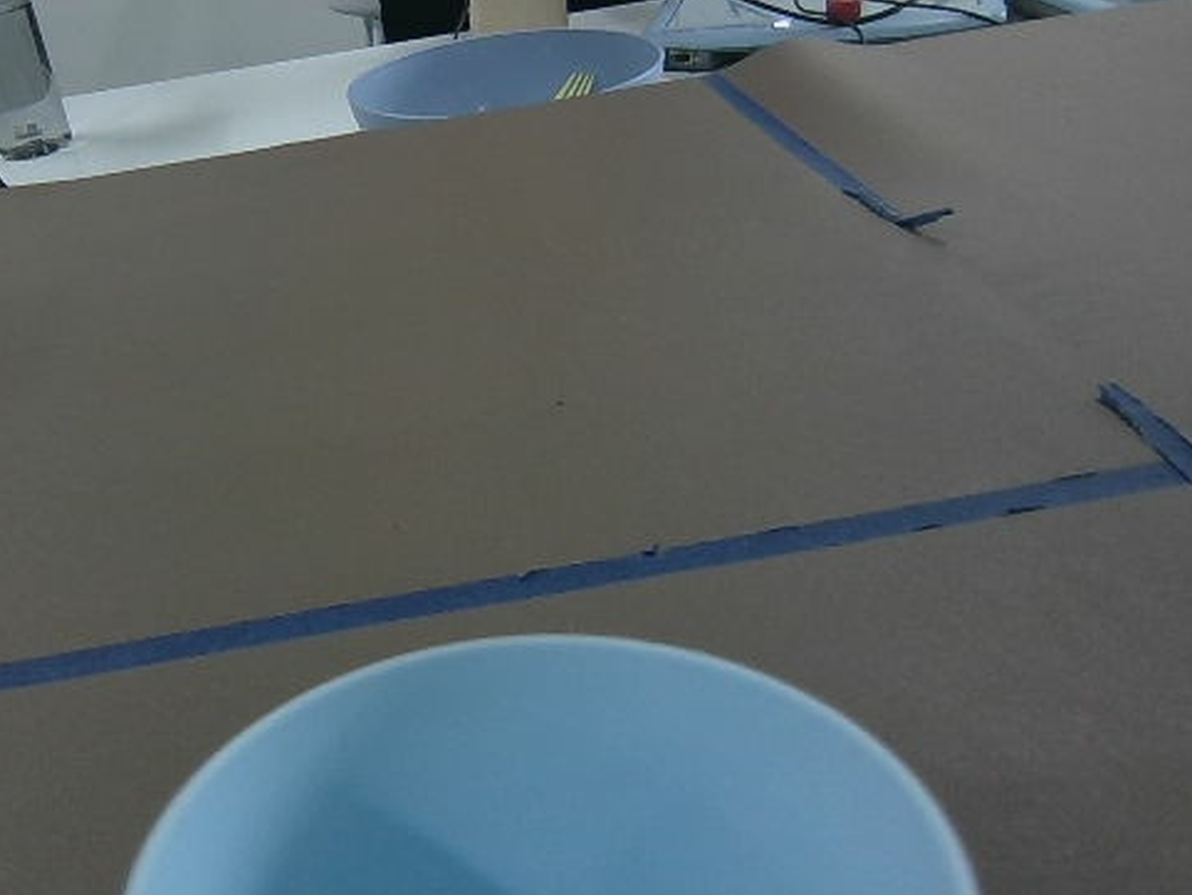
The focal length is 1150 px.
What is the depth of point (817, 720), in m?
0.13
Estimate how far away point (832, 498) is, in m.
0.29
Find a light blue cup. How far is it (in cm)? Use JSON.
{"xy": [505, 822], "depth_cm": 14.8}
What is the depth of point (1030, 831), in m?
0.20
